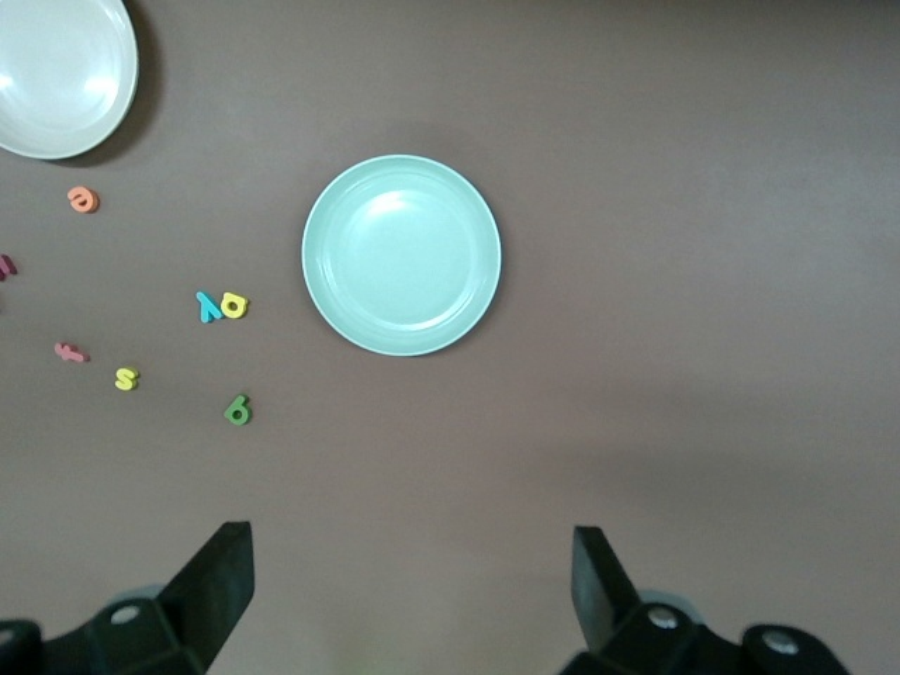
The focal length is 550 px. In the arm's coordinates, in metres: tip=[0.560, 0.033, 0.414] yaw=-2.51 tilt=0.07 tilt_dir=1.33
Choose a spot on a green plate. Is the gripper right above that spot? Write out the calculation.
Green plate: pixel (401, 256)
Going straight down, the gripper lands at: (459, 337)
Gap right in the picture ≈ -0.060 m
Gap up in the picture ≈ 0.081 m
Picture right, in the arm's axes = (cos(yaw), sin(yaw)) = (cos(-2.51), sin(-2.51)) = (-0.807, -0.590)
Picture up, in the arm's axes = (-sin(yaw), cos(yaw)) = (0.590, -0.807)
Move = gap right × picture right + gap up × picture up = -0.060 × (-0.807, -0.590) + 0.081 × (0.590, -0.807) = (0.096, -0.030) m
Target = tip + move = (0.560, 0.033) + (0.096, -0.030) = (0.656, 0.003) m
Distance to move = √(0.096² + (-0.030)²) = 0.101 m
Lined up (within 0.02 m)? 0.101 ≥ 0.02, so no
